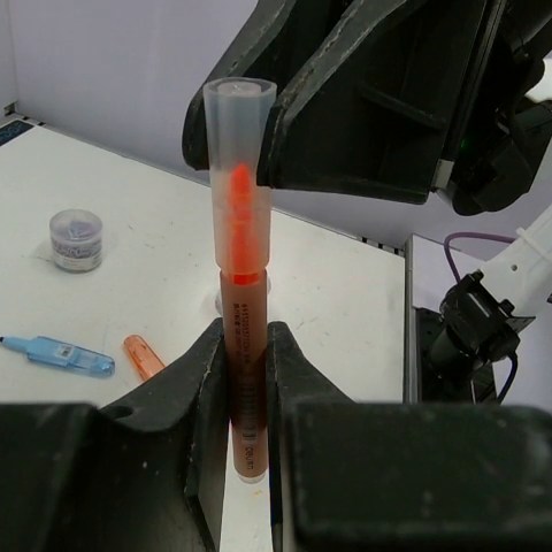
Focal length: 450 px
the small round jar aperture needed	5.5 cm
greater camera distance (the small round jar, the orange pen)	the small round jar
